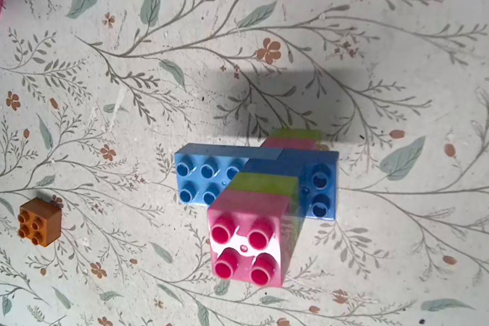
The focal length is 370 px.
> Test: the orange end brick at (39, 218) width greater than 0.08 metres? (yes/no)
no
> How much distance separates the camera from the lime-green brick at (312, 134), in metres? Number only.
0.249
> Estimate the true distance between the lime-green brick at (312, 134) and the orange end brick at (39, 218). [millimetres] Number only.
263
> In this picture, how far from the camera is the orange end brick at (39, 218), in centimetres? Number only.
34.1
